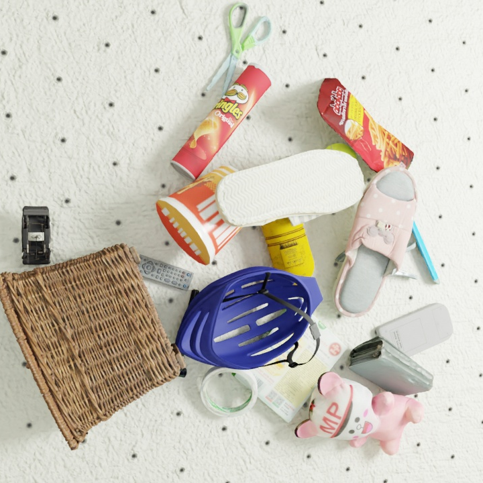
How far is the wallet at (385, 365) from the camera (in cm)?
108.8
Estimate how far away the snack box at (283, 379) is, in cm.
106.0
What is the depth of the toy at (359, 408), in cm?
106.8
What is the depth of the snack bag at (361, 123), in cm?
107.2
